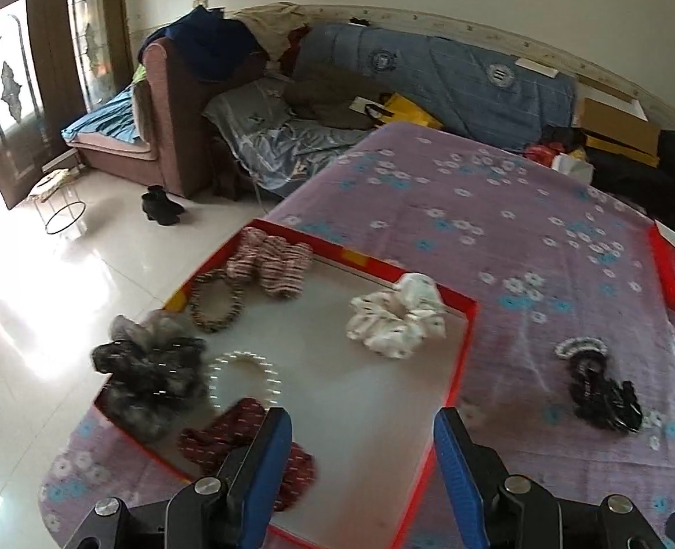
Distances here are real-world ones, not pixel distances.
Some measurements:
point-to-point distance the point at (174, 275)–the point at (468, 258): 1.39 meters
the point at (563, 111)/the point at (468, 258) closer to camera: the point at (468, 258)
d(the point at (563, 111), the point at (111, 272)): 2.23 meters
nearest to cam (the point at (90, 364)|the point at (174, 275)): the point at (90, 364)
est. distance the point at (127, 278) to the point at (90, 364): 0.47 meters
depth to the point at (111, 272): 1.52 meters
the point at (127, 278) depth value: 1.49 meters
